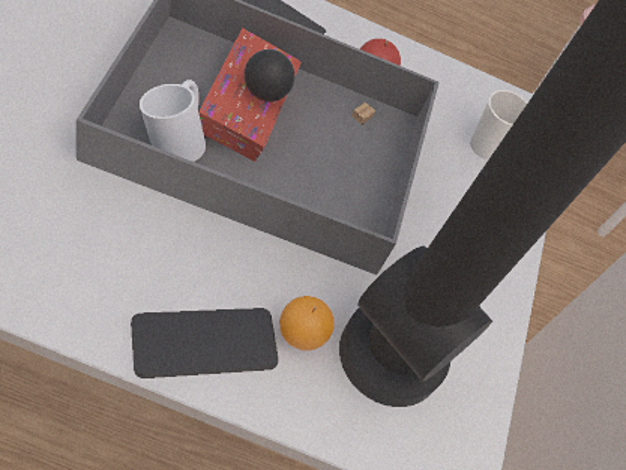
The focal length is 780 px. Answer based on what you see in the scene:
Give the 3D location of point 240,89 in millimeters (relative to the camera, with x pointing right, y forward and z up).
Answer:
(-95, 1044, 192)

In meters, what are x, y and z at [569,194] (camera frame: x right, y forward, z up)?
(0.201, 0.606, 0.032)

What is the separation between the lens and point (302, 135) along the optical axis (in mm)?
1089

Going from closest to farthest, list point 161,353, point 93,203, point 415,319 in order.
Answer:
point 415,319
point 161,353
point 93,203

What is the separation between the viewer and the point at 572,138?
0.557 meters

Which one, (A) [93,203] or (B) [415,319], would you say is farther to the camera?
(A) [93,203]

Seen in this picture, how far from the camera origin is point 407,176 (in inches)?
40.33

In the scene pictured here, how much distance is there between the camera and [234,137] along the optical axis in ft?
3.333

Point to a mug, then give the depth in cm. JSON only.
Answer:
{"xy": [176, 128], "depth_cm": 94.5}

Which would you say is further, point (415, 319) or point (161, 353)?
point (161, 353)

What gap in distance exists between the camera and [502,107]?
3.742ft

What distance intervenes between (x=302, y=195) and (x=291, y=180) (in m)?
0.026

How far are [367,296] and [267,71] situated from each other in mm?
341

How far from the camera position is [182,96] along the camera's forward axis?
3.229 ft

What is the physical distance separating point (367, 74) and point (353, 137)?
0.318 ft

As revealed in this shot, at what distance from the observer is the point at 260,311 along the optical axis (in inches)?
36.05

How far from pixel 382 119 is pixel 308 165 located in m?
0.155

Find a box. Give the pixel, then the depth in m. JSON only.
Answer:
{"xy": [237, 104], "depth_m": 1.030}

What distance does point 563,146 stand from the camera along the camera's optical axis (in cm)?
56.5
